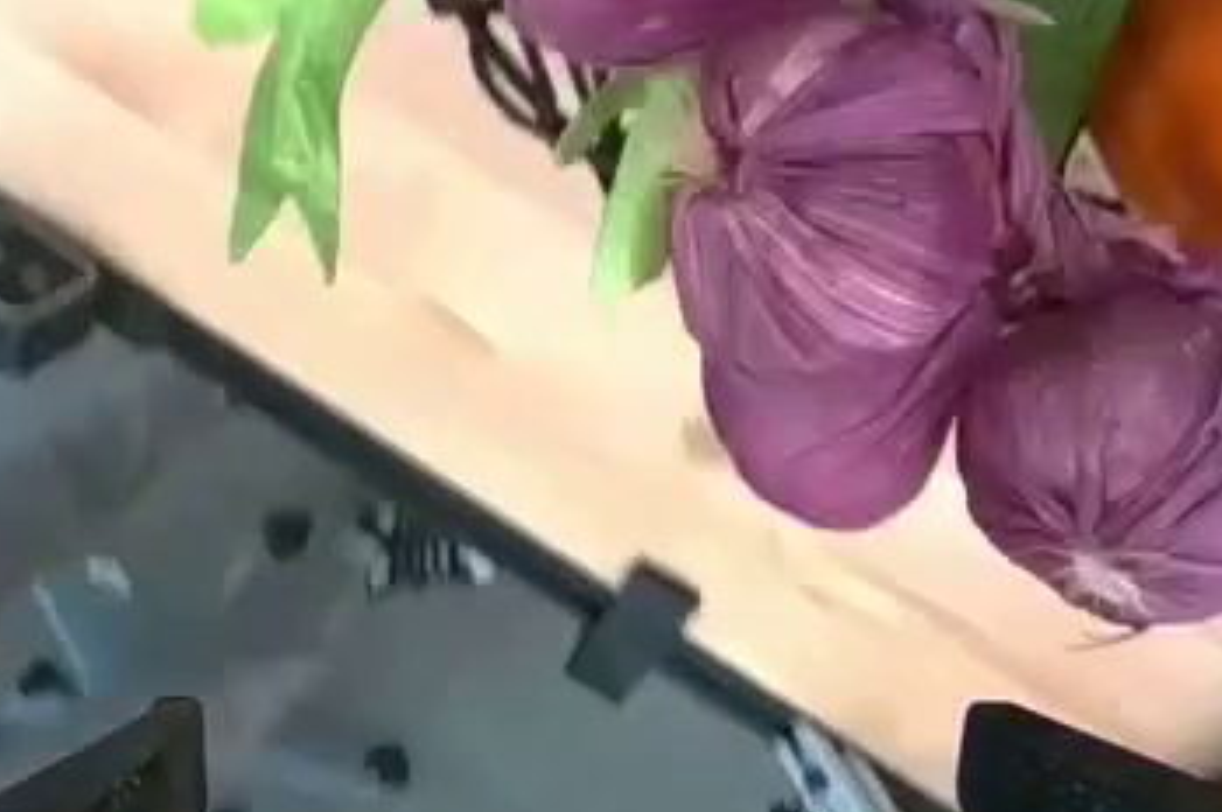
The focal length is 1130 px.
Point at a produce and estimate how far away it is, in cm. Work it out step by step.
Position in the image: (1146, 432)
Edges: (1079, 607), (1211, 309)
Size in the image = √((1211 - 1079)² + (607 - 309)²) = 326 px
Actual size ≈ 4.5 cm
Distance = focal length × actual size / size in the image = 1130 × 4.5 / 326 = 15.6 cm
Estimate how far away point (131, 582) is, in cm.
163.3
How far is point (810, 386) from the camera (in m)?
0.16
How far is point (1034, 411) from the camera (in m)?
0.16
